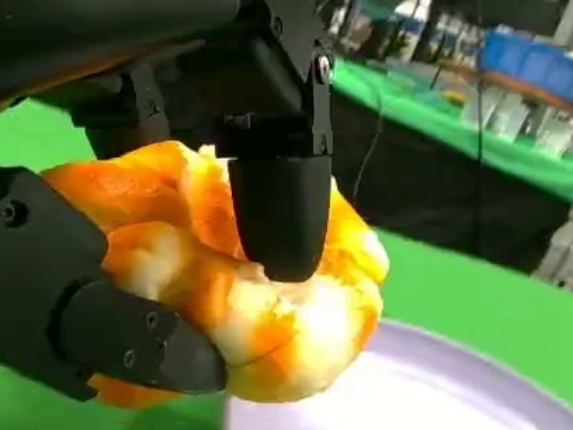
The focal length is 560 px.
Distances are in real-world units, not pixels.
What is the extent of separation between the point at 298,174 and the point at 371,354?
18.7cm

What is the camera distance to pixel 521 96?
98.9 centimetres

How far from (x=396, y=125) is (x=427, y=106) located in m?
0.074

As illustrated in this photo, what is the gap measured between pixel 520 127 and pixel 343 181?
323 mm

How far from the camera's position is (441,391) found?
0.935 feet

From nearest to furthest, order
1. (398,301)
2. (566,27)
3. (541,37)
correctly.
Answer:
(398,301)
(566,27)
(541,37)

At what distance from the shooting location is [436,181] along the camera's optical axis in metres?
0.945

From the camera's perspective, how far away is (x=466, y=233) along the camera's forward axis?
3.212ft

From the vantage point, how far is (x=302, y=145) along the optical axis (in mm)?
131

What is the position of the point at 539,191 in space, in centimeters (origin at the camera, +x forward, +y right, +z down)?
(95.2, 42.3, -4.0)

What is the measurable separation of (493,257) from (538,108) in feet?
0.911

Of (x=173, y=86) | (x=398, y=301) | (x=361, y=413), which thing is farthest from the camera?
(x=173, y=86)

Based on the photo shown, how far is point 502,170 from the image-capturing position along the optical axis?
938 millimetres

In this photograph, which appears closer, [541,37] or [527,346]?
[527,346]

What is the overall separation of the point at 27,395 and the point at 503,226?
0.909 meters

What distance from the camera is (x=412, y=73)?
142.3 centimetres

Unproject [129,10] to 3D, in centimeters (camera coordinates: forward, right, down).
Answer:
(6.9, -2.0, -2.7)

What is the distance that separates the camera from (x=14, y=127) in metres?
0.433

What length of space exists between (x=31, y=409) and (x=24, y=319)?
0.124 meters

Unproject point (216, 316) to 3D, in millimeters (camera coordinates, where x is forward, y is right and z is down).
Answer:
(124, -16, 22)

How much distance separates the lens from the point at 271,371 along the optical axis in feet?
0.430

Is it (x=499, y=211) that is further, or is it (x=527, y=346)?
(x=499, y=211)

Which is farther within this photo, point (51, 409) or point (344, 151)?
point (344, 151)
